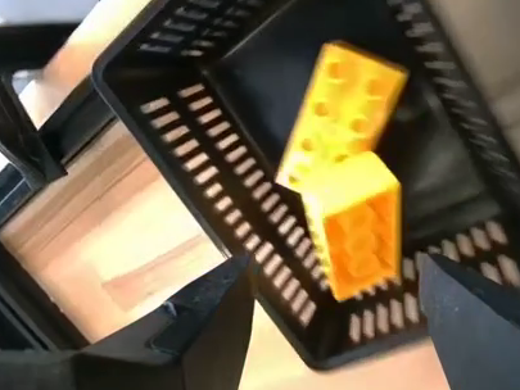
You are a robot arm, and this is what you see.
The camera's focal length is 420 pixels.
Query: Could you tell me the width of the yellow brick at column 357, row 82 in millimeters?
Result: 34
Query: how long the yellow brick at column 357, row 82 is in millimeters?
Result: 48
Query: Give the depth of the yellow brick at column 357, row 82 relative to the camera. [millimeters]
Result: 161
